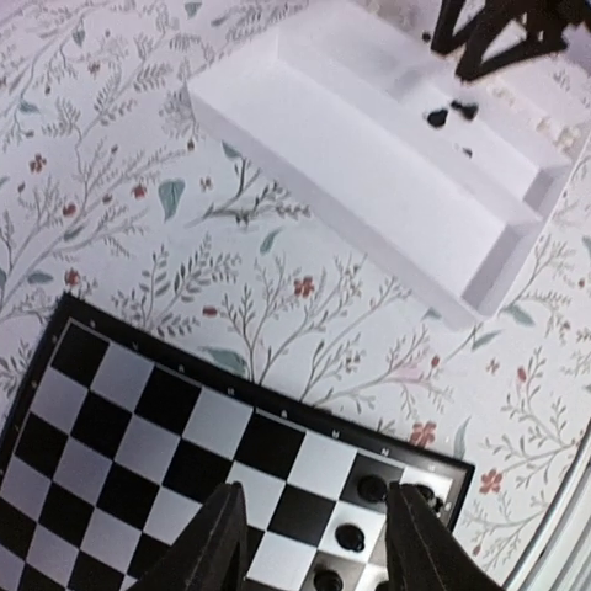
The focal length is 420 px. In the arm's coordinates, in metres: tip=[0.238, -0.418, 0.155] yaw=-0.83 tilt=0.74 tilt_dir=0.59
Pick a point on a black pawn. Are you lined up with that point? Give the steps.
Black pawn: pixel (350, 536)
Where the gripper would land, going straight down: (283, 450)
Gap right in the image ≈ 0.037 m
Gap up in the image ≈ -0.051 m
Image right, in the arm's axes = (cos(yaw), sin(yaw)) = (cos(-0.83), sin(-0.83)) = (0.675, -0.738)
Image up, in the arm's axes = (-sin(yaw), cos(yaw)) = (0.738, 0.675)
Move = gap right × image right + gap up × image up = 0.037 × (0.675, -0.738) + (-0.051) × (0.738, 0.675) = (-0.013, -0.062) m
New position = tip + move = (0.238, -0.418) + (-0.013, -0.062) = (0.225, -0.480) m
Length of the move = √((-0.013)² + (-0.062)²) = 0.063 m
Lined up (within 0.02 m)? 0.063 ≥ 0.02, so no
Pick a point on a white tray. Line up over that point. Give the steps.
White tray: pixel (325, 101)
Where the gripper would land, going straight down: (283, 450)
Gap right in the image ≈ 0.029 m
Gap up in the image ≈ 0.260 m
Image right, in the arm's axes = (cos(yaw), sin(yaw)) = (cos(-0.83), sin(-0.83)) = (0.675, -0.738)
Image up, in the arm's axes = (-sin(yaw), cos(yaw)) = (0.738, 0.675)
Move = gap right × image right + gap up × image up = 0.029 × (0.675, -0.738) + 0.260 × (0.738, 0.675) = (0.211, 0.154) m
New position = tip + move = (0.238, -0.418) + (0.211, 0.154) = (0.449, -0.264) m
Length of the move = √(0.211² + 0.154²) = 0.261 m
Lined up before the move (within 0.02 m)? 0.261 ≥ 0.02, so no
